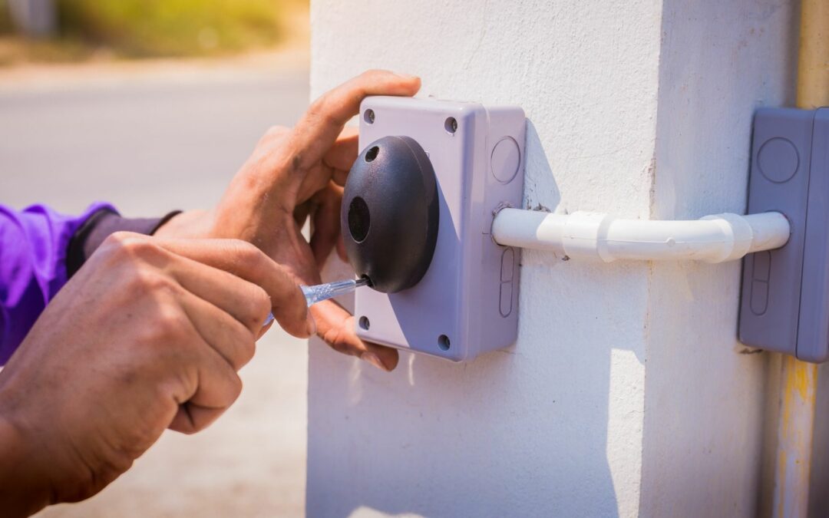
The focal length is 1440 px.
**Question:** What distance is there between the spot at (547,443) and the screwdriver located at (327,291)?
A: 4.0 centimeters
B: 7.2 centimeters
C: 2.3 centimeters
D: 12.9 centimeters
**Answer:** D

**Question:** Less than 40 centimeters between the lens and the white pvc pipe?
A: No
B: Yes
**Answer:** A

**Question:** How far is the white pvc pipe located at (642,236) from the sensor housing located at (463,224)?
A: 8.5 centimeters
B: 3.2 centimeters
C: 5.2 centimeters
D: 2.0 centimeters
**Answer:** A

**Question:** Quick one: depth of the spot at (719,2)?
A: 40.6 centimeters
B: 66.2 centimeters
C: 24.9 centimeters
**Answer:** B

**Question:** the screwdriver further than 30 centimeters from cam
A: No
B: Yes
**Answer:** B

